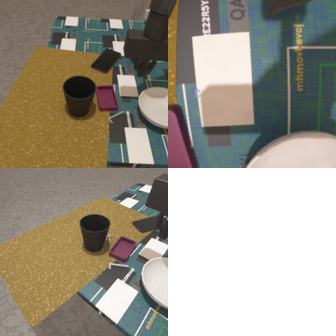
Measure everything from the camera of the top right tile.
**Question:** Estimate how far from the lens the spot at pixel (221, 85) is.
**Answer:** Estimated at 23 centimeters.

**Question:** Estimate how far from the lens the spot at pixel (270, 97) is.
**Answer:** Estimated at 23 centimeters.

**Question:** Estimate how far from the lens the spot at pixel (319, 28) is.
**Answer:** Estimated at 22 centimeters.

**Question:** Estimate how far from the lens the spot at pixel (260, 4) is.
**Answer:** Estimated at 21 centimeters.

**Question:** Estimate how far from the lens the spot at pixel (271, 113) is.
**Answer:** Estimated at 24 centimeters.

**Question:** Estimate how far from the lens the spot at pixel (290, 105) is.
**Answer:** Estimated at 23 centimeters.

